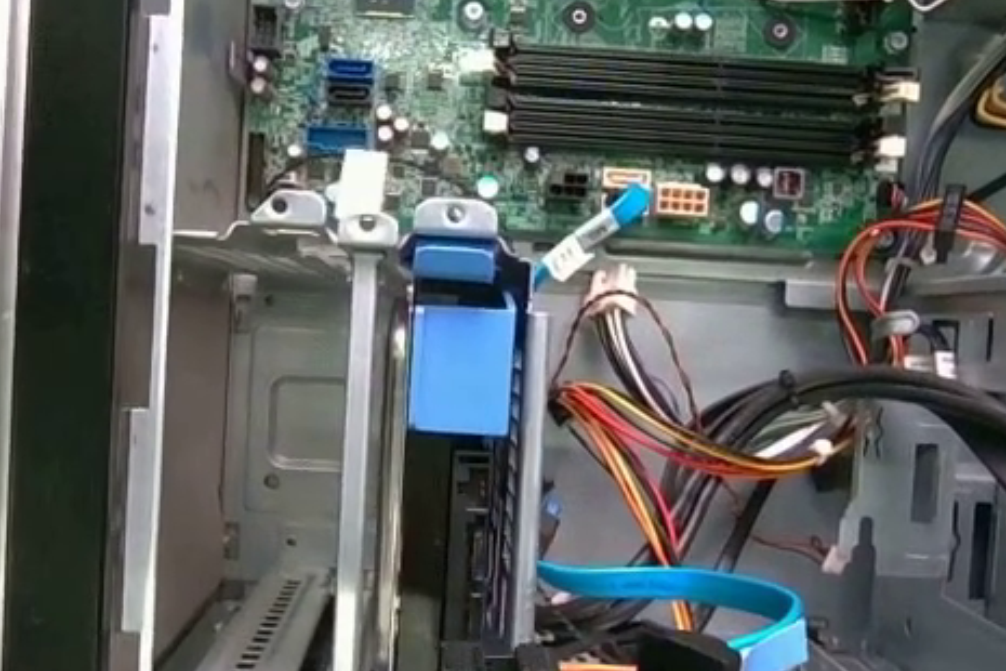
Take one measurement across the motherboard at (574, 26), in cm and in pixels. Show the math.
Real span ≈ 24.4 cm
Opposite edges: (251, 18), (912, 36)
Apparent span = √((912 - 251)² + (36 - 18)²) = 661 px
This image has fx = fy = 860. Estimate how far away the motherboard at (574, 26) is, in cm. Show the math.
Depth = focal length × real span / apparent span = 860 × 24.4 / 661 = 31.7 cm
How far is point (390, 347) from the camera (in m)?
0.19
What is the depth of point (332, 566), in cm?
32.6
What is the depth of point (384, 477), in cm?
18.6
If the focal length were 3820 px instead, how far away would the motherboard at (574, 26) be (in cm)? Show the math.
Depth = focal length × real span / apparent span = 3820 × 24.4 / 661 = 141.0 cm
